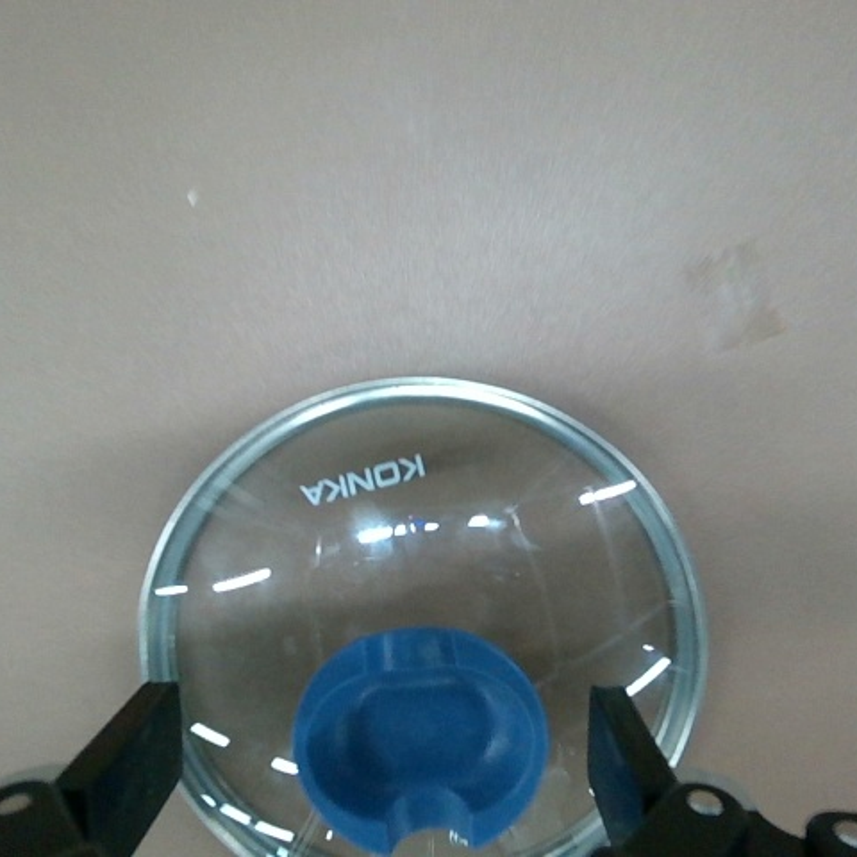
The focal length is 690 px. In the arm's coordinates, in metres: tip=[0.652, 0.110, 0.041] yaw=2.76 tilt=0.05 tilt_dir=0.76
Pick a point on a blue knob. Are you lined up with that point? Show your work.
Blue knob: at (422, 738)
Where the gripper would land: (388, 697)
Offset right in the image: about 0.008 m
Offset up in the image: about -0.009 m
Image right, in the arm's axes = (cos(yaw), sin(yaw)) = (cos(2.76), sin(2.76)) = (-0.928, 0.372)
Image up, in the arm's axes = (-sin(yaw), cos(yaw)) = (-0.372, -0.928)
Move = offset right * image right + offset up * image up = 0.008 * (-0.928, 0.372) + (-0.009) * (-0.372, -0.928) = (-0.004, 0.011) m
Goal = tip + move = (0.652, 0.110) + (-0.004, 0.011) = (0.648, 0.121) m
Distance to move = sqrt((-0.004)^2 + 0.011^2) = 0.012 m
Lined up (within 0.02 m)? 0.012 < 0.02, so yes
